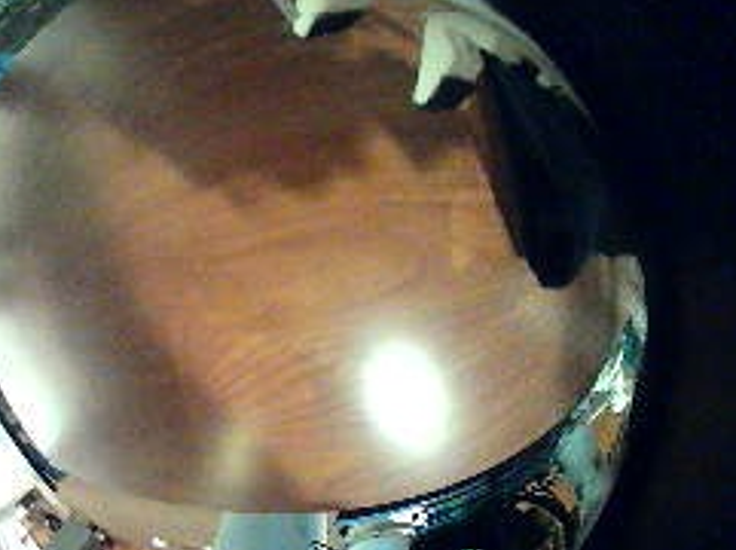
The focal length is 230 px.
Compared with point (190,151), is point (285,392) farther from the camera? Yes or no? -> Yes.
Compared with point (114,343), is point (181,490) farther from the camera? Yes or no? -> Yes.
Would point (291,276) be more than 0.08 metres from the camera in this shot? Yes or no? -> Yes.
Point (187,200) — depth in m? Leave out the unit. -> 0.08
what is distance of point (160,478) to the camera
I need it in m. Leave out the unit. -> 0.09
